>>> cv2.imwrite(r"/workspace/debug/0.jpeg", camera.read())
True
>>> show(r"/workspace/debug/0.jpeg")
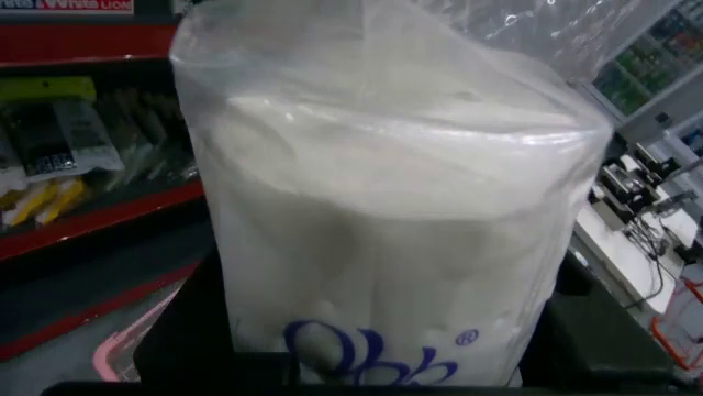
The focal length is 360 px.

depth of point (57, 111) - 696 mm.
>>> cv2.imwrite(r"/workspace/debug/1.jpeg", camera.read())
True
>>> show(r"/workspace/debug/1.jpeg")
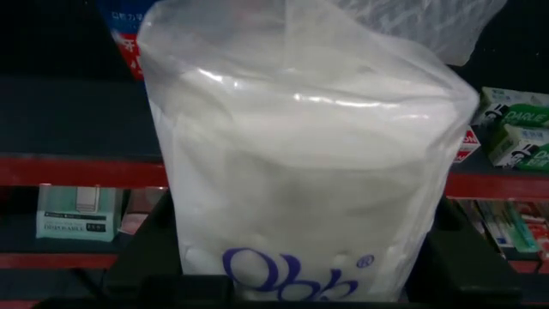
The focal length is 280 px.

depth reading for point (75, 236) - 689 mm.
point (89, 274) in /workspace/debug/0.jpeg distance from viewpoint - 1014 mm.
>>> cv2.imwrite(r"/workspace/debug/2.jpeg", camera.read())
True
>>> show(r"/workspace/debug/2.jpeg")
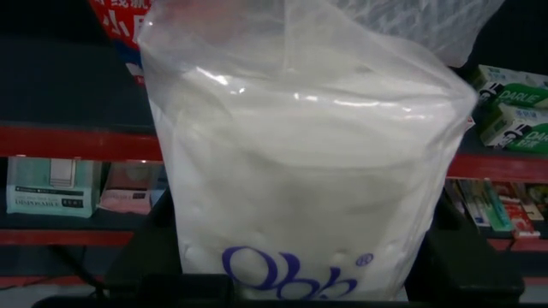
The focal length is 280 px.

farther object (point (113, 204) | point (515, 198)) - Point (515, 198).
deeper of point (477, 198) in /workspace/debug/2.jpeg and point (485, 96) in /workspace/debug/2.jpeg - Point (477, 198) in /workspace/debug/2.jpeg.
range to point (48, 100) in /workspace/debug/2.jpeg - 332 mm.
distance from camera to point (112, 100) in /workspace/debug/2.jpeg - 343 mm.
